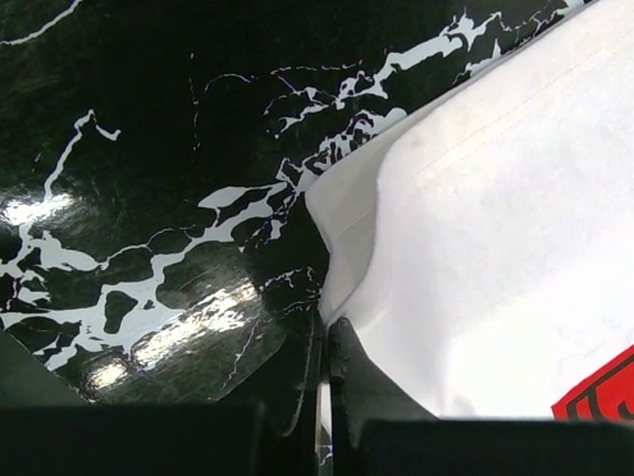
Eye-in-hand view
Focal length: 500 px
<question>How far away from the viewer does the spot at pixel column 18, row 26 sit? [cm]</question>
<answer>Approximately 13.1 centimeters</answer>
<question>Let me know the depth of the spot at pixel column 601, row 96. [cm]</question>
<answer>Approximately 20.7 centimeters</answer>
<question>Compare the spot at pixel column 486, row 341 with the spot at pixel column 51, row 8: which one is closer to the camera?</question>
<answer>The spot at pixel column 51, row 8</answer>
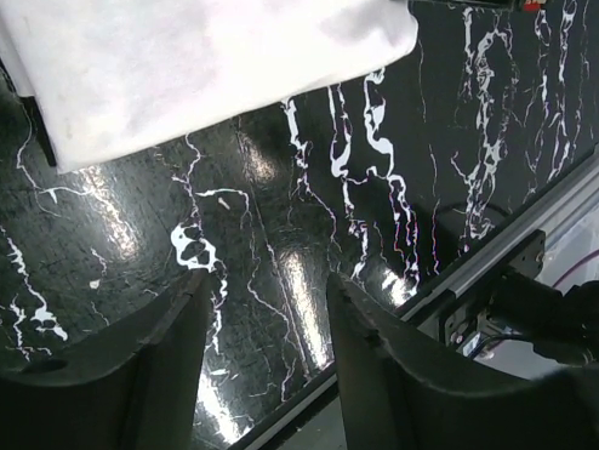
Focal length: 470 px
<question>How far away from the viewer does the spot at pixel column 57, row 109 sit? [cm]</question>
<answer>Approximately 20.5 centimeters</answer>
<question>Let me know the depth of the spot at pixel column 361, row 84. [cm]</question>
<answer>Approximately 34.0 centimeters</answer>
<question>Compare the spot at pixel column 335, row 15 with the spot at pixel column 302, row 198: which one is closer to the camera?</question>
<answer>The spot at pixel column 335, row 15</answer>
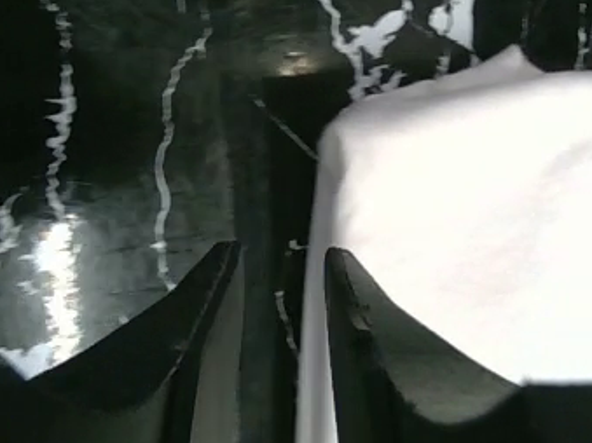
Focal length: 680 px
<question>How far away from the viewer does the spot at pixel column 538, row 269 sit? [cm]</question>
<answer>Approximately 22.5 centimeters</answer>
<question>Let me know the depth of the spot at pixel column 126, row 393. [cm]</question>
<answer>Approximately 6.9 centimeters</answer>
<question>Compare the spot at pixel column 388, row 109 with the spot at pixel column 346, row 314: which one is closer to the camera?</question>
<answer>The spot at pixel column 346, row 314</answer>
